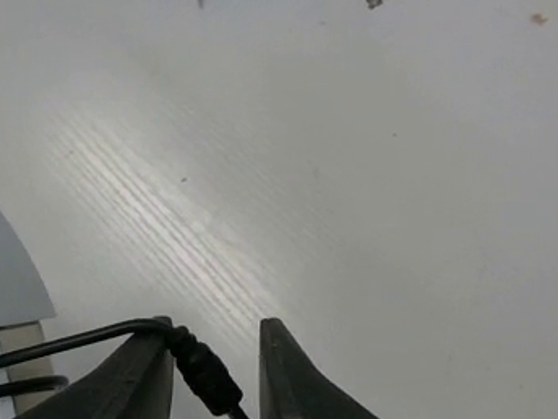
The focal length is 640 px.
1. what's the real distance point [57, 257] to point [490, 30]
Close to 28.4 cm.
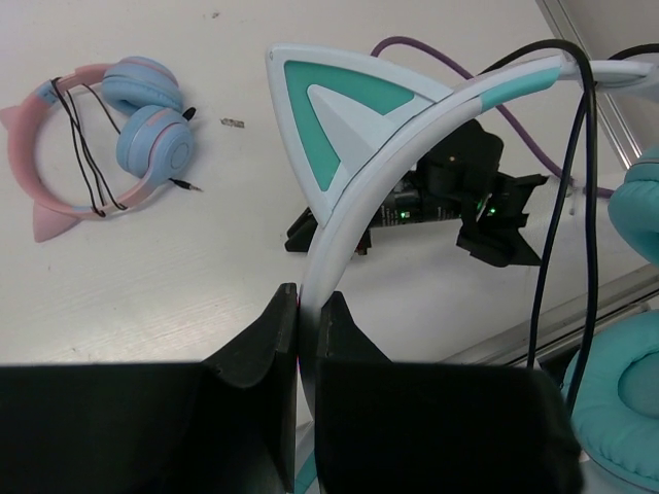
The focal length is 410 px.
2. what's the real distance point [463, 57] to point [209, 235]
Close to 47.0 cm.
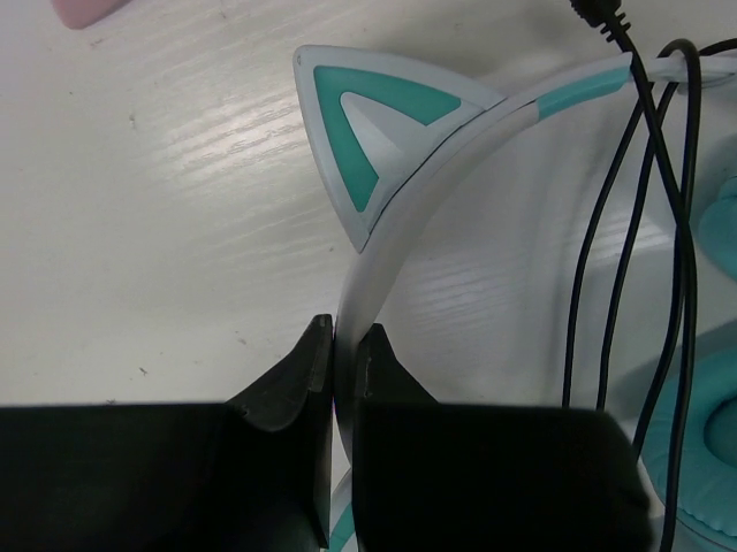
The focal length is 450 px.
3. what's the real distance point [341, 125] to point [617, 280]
Close to 13.1 cm.
